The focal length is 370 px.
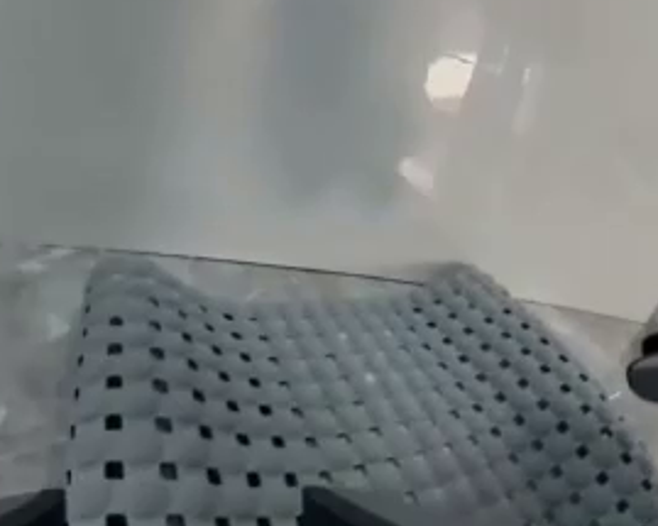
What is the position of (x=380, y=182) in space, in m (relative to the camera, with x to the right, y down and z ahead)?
(0.056, -0.086, 0.412)

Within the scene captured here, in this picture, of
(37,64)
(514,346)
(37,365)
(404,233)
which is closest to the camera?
(37,365)

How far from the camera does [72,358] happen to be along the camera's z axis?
227mm

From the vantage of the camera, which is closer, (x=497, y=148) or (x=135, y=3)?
(x=135, y=3)

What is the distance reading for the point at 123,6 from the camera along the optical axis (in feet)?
0.858

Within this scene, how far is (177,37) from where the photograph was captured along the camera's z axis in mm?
290

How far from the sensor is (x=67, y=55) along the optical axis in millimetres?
263

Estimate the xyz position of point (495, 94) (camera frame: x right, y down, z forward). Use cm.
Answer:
(18.3, -17.7, 39.5)

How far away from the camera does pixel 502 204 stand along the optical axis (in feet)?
1.523

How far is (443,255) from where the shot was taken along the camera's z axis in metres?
0.478

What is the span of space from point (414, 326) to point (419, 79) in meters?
0.244

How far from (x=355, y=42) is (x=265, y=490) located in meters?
0.371

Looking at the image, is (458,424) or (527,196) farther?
(527,196)

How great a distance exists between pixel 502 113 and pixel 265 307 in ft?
1.081

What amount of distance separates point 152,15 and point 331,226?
0.275 meters

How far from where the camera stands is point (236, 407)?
23.1 centimetres

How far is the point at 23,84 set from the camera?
259 millimetres

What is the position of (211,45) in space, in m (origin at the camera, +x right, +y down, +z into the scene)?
(-0.092, -0.200, 0.303)

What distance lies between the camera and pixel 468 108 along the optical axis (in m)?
0.396

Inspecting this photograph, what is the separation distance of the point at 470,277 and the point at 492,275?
0.217ft

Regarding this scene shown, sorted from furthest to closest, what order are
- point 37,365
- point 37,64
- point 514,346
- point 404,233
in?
point 404,233 > point 514,346 > point 37,64 > point 37,365

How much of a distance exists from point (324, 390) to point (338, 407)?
0.060 ft

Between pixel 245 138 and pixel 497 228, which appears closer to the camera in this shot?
pixel 245 138
